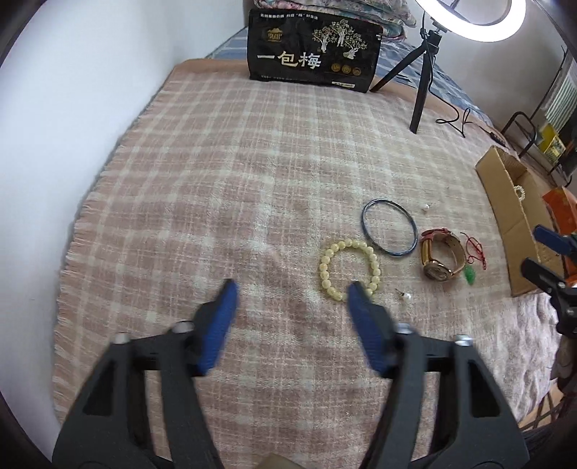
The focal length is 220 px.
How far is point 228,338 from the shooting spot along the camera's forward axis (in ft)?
0.52

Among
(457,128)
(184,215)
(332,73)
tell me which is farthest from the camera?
(457,128)

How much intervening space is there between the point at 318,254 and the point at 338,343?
81mm

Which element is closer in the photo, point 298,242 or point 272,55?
point 298,242

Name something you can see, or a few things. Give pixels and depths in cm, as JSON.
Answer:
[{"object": "blanket", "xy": [216, 162], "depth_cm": 23.4}]

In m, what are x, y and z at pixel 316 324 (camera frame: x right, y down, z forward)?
(0.022, 0.080, 0.170)

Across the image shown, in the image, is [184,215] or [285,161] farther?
[285,161]

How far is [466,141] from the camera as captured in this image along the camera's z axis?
341 millimetres

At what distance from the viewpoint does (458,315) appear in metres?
0.18

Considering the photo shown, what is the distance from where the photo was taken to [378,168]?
257 millimetres

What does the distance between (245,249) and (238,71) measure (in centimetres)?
36.9

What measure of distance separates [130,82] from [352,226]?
39.6 cm

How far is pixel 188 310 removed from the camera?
0.536ft

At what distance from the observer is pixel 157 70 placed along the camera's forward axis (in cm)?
28.7

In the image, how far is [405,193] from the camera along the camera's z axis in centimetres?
24.4

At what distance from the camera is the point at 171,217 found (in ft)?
0.65

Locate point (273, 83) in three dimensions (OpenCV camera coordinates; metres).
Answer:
(-0.030, -0.259, 0.336)

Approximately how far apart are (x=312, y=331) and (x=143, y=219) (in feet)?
0.64
